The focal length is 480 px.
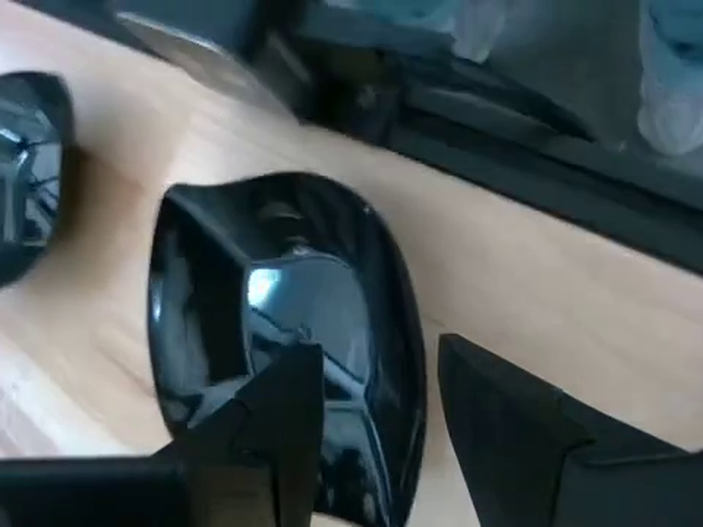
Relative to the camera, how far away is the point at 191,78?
17.3cm

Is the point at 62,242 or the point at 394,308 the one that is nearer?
the point at 394,308

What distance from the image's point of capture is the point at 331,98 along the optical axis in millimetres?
142

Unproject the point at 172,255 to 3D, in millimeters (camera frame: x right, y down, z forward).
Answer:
(-52, -2, 135)

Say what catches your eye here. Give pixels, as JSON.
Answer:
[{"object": "black plate", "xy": [286, 337]}]

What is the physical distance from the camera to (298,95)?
130 mm

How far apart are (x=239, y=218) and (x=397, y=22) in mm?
62

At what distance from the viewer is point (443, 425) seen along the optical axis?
13.0 cm

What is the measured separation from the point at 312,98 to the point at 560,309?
0.288 ft

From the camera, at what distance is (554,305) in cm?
12.1

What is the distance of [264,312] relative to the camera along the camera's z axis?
0.12 metres

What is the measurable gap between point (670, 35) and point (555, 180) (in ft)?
0.13

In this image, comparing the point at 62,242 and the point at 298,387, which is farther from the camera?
the point at 62,242

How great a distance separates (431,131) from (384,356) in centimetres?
6.6

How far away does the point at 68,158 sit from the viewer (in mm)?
170

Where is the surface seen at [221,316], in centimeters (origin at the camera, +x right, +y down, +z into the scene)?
(-3.5, 1.4, 12.6)

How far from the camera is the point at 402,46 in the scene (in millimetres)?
103

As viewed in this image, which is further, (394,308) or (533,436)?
(394,308)
